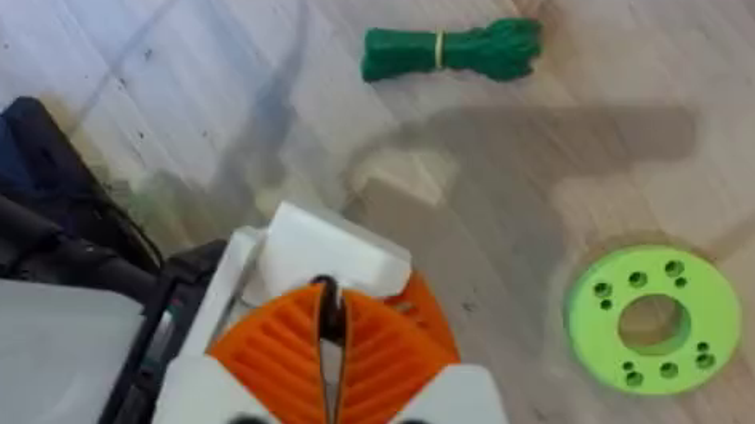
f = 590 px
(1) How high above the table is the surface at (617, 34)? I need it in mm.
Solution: It's 0 millimetres up.
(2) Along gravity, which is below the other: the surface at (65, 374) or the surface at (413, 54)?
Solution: The surface at (413, 54) is lower.
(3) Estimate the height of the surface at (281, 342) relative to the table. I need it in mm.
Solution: Its height is 263 millimetres.
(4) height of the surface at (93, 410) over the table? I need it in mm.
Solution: It's 204 millimetres up.
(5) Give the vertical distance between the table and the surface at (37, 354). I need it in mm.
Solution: It's 225 millimetres up.
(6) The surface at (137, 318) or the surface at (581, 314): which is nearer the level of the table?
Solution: It's the surface at (581, 314).
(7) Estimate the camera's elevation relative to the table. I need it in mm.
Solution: It's 371 millimetres up.
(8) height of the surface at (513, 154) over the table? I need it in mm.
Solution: It's 0 millimetres up.
